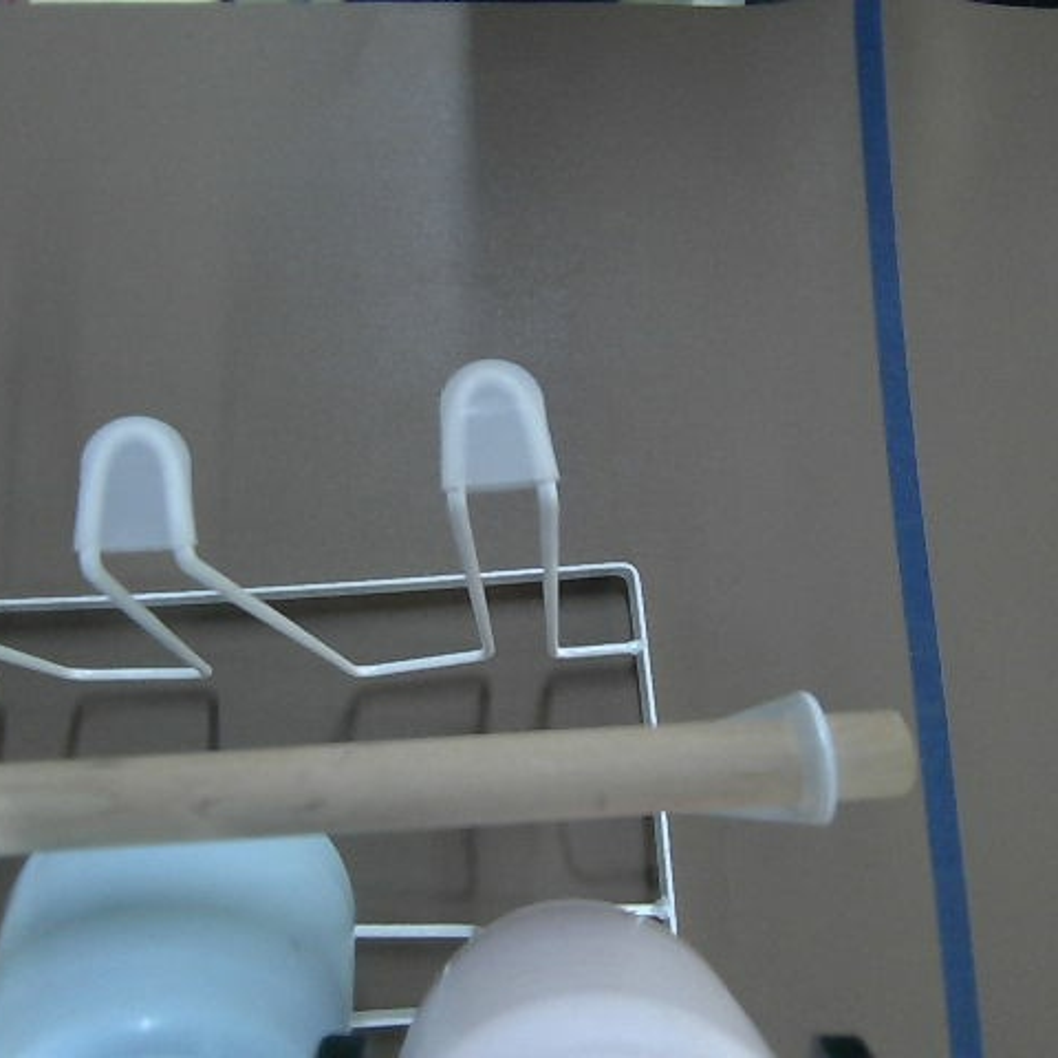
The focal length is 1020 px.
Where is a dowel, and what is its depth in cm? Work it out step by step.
Pixel: (706, 765)
Edge pixels: (293, 747), (298, 831)
Size in the image = sqrt((298 - 293)**2 + (831 - 747)**2) = 84 px
Actual size ~ 1.2 cm
Depth = focal length * actual size / size in the image = 1020 * 1.2 / 84 = 14.6 cm
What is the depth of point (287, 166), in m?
0.375
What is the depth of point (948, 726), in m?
0.330
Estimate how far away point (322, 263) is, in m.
0.365
